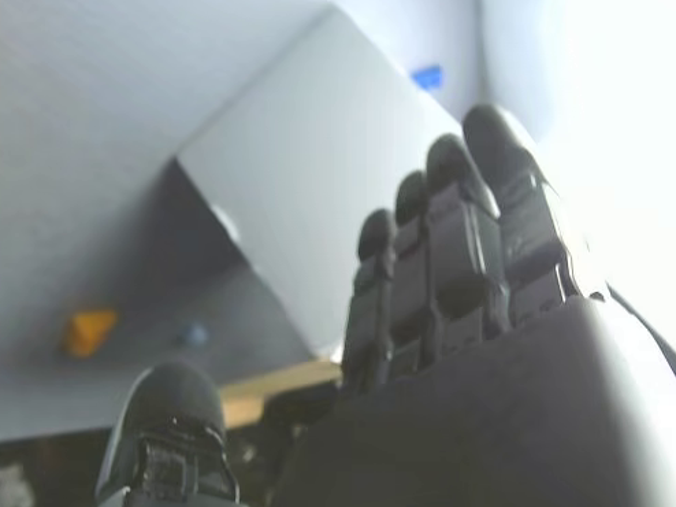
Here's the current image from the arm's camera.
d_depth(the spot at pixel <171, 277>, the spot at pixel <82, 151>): 13.8 cm
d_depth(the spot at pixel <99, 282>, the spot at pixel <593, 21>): 7.3 cm
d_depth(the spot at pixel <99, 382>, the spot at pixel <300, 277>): 21.8 cm
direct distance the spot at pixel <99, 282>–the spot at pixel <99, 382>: 16.7 cm
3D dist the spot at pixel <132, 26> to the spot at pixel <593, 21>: 27.4 cm
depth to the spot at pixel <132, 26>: 24.1 cm
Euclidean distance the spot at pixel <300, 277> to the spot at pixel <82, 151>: 14.2 cm
